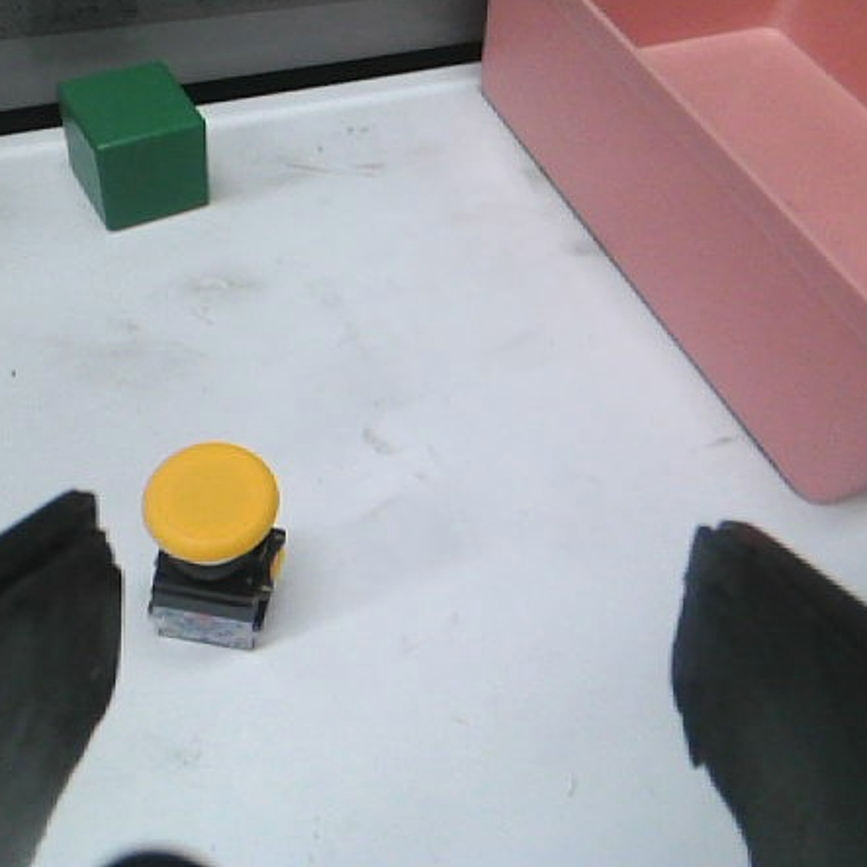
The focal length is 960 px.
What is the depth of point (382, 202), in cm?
46.8
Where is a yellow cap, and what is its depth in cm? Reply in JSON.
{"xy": [212, 500], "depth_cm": 27.1}
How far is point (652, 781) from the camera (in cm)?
31.2
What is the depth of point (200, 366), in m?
0.39
